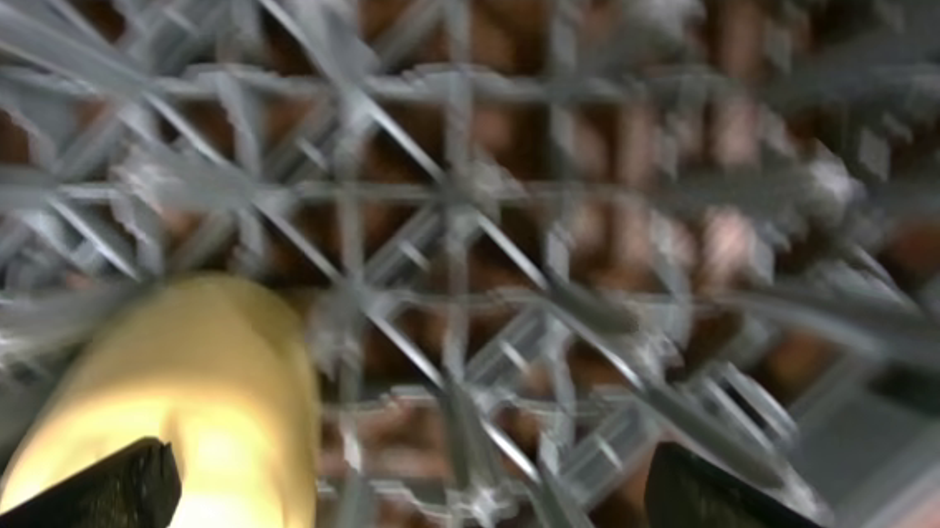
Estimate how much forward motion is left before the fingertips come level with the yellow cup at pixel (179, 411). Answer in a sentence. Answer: The axial distance from the jaws to the yellow cup at pixel (179, 411) is 2.6 centimeters.
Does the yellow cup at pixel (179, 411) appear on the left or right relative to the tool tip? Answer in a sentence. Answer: To bring the tool in line with the yellow cup at pixel (179, 411), nudge it left.
